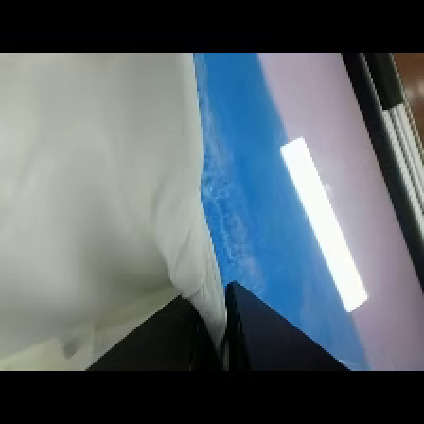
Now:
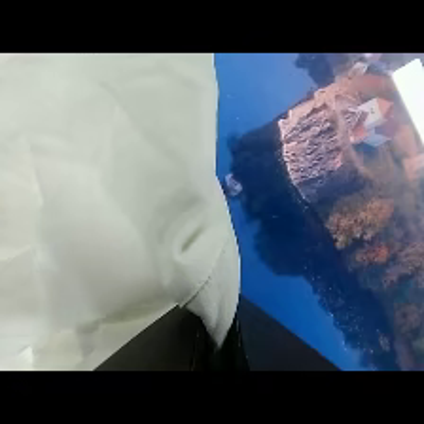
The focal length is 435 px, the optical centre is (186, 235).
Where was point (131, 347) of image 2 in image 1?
on the gripper
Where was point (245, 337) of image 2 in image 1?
on the gripper
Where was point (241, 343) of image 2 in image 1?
on the gripper
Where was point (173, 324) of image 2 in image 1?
on the gripper
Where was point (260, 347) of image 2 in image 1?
on the gripper
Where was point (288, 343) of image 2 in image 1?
on the gripper
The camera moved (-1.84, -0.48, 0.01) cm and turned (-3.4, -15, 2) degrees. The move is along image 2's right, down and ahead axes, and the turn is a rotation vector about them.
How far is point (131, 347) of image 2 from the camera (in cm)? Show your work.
Same point in image 1: it moves with the camera, so can't triangulate
Depth by eye ≈ 11.5 cm
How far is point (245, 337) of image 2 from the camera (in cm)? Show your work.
Same point in image 1: it moves with the camera, so can't triangulate
Depth by eye ≈ 12.6 cm
